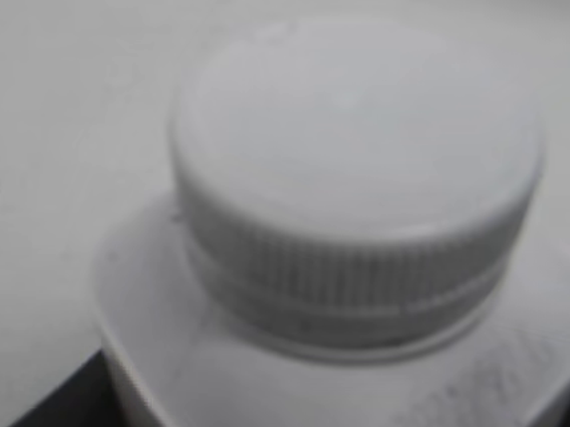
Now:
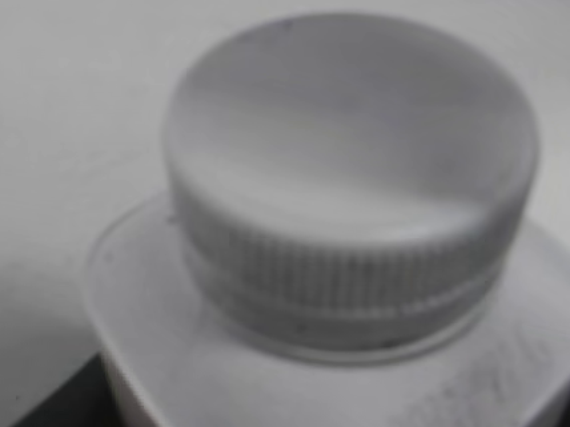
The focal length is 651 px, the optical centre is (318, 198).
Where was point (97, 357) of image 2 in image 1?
on the gripper
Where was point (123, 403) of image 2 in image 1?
on the gripper
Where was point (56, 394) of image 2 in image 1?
on the gripper
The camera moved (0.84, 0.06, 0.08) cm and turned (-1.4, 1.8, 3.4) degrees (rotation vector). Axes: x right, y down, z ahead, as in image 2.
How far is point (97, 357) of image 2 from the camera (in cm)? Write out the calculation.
In image 1: it moves with the camera, so can't triangulate
Depth by eye ≈ 10.9 cm
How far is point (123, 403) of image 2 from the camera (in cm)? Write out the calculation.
In image 1: it moves with the camera, so can't triangulate
Depth by eye ≈ 10.3 cm
